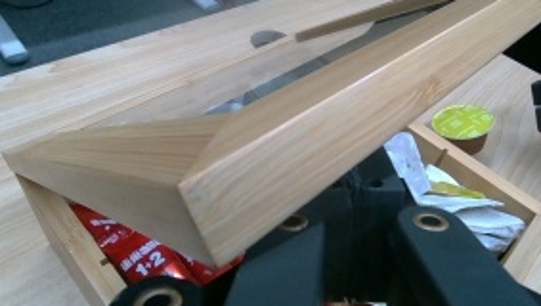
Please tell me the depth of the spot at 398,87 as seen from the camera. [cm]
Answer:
The spot at 398,87 sits about 8.1 centimeters away.
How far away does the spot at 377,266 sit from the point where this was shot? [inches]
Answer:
Its depth is about 3.3 inches.
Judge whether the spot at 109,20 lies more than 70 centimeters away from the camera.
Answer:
yes
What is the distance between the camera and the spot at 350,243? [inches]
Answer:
I'd say 3.2 inches.
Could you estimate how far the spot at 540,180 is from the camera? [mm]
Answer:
About 374 millimeters from the camera.
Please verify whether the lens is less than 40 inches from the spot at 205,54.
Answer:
yes
